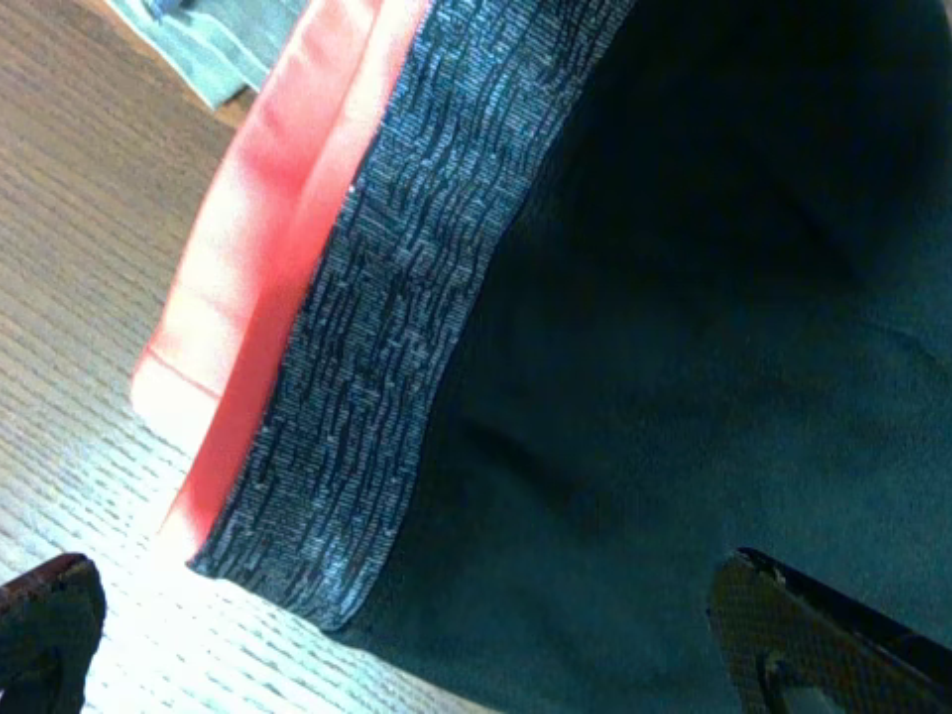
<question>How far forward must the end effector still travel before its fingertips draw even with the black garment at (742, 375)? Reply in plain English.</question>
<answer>87 millimeters or so.</answer>
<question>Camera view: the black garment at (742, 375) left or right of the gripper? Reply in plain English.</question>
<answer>For the black garment at (742, 375), it's right.</answer>
